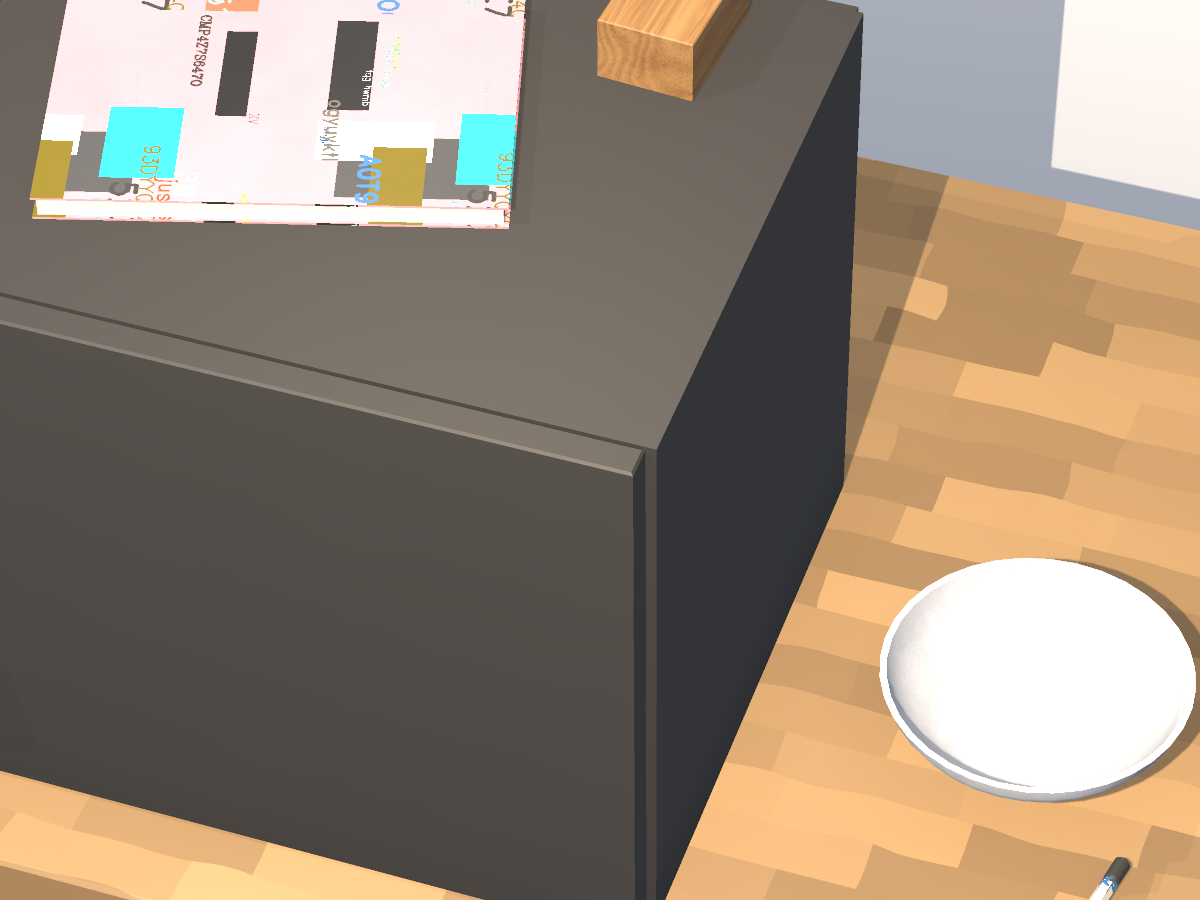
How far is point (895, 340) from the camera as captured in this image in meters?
2.113

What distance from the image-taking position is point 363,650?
5.881 feet

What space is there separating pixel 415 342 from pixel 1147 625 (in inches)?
15.70

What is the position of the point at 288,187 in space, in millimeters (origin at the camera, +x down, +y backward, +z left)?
(-101, -1766, 120)

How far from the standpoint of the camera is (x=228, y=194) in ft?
5.785

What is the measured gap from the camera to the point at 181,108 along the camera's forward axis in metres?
1.799

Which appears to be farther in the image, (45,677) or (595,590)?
(45,677)

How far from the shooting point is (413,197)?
69.33 inches

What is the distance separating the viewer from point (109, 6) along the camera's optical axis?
6.047ft

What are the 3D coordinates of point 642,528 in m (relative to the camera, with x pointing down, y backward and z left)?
(0.029, -1.705, -0.016)

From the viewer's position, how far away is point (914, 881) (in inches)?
74.29

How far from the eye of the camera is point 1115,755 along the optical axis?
1.926m

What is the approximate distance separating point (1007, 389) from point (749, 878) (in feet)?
1.026

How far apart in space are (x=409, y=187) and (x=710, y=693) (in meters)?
0.257

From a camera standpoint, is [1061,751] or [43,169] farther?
[1061,751]

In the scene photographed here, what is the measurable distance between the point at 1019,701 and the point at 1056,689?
0.018 meters
